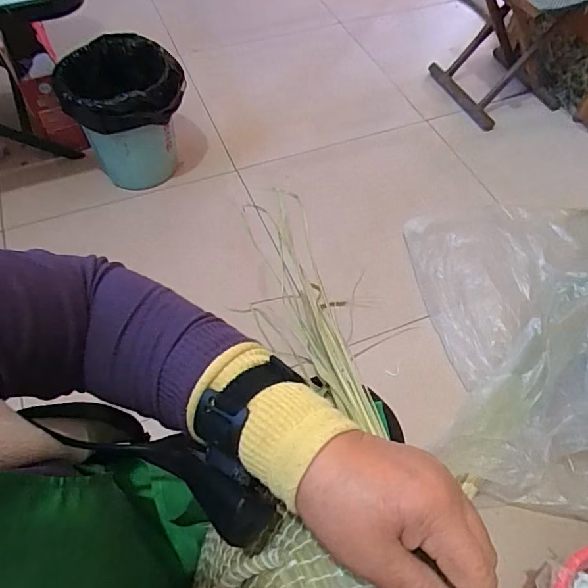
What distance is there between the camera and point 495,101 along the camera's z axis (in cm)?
149.7

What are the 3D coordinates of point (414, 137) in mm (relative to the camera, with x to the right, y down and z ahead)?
(367, -477, 1475)

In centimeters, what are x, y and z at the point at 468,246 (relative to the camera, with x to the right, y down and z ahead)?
(39.3, -10.7, 109.3)

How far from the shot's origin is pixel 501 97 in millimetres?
1503

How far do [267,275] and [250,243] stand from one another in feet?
0.283

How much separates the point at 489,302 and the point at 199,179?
802 millimetres

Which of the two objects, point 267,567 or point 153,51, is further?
point 153,51

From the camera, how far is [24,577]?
23.6cm

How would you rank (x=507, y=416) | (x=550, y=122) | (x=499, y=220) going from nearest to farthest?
(x=507, y=416)
(x=499, y=220)
(x=550, y=122)

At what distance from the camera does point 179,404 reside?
0.306m

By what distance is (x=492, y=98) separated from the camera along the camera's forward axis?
1480 mm

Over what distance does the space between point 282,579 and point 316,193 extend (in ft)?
3.549

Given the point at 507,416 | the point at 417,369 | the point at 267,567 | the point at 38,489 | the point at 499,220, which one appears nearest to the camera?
the point at 38,489

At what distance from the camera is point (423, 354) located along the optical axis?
1034mm

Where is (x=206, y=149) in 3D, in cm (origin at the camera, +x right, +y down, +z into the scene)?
(-25.9, -43.0, 144.4)

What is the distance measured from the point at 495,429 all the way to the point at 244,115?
120.5 centimetres

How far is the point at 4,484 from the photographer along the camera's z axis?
0.797ft

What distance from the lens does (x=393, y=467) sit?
246mm

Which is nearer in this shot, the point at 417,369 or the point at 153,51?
the point at 417,369

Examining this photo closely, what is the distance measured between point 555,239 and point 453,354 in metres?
0.423

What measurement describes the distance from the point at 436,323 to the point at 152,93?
817mm

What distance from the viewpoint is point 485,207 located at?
118.8 centimetres

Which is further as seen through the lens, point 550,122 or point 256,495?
point 550,122
